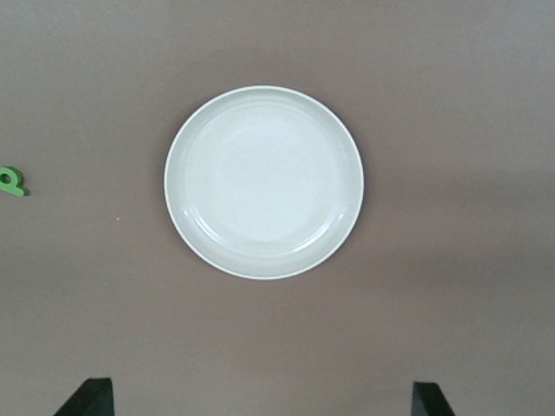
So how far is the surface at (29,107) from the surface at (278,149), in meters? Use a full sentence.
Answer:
The real-world distance between the surface at (29,107) and the surface at (278,149) is approximately 0.249 m.
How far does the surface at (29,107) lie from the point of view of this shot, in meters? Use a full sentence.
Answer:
The distance between the lens and the surface at (29,107) is 0.512 m.
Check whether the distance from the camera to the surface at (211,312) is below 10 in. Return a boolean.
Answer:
false
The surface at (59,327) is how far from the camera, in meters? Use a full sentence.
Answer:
The z-distance from the camera to the surface at (59,327) is 0.578 m.
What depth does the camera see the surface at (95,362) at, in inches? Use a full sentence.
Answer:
The surface at (95,362) lies at roughly 23.3 in from the camera.
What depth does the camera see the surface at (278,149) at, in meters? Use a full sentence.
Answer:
From where the picture was taken, the surface at (278,149) is about 0.517 m away.
